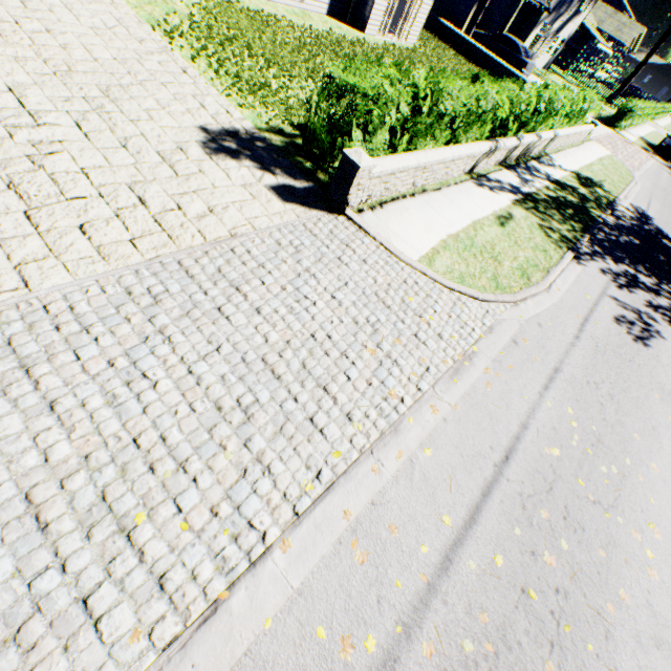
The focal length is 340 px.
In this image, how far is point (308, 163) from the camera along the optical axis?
21.8 ft

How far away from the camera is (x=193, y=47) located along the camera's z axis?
7656mm

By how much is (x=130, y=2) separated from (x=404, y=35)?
47.0ft

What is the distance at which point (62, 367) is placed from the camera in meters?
2.99

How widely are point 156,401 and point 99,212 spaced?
106 inches

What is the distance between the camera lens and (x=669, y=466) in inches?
208

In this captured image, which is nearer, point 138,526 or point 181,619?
point 181,619

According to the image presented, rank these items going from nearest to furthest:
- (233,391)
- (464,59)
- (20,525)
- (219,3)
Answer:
(20,525), (233,391), (219,3), (464,59)

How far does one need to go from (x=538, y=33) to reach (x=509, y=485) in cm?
3804

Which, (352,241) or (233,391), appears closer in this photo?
(233,391)

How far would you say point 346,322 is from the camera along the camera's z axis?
449 cm

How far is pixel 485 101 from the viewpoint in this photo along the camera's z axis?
311 inches

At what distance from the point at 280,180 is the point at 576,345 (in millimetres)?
6244

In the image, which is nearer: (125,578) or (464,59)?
(125,578)

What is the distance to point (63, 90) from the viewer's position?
521 centimetres

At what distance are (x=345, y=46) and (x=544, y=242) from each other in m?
10.1

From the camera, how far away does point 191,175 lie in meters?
5.16

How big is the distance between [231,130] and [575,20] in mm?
41497

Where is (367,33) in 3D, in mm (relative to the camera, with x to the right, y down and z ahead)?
(1387, -13122, 14555)

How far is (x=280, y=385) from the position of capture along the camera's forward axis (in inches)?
142

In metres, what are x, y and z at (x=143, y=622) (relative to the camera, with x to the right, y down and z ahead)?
(-1.30, 1.94, 2.28)

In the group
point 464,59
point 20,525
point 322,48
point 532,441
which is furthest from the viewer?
point 464,59

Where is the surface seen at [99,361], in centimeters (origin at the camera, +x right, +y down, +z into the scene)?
(-220, 24, 313)
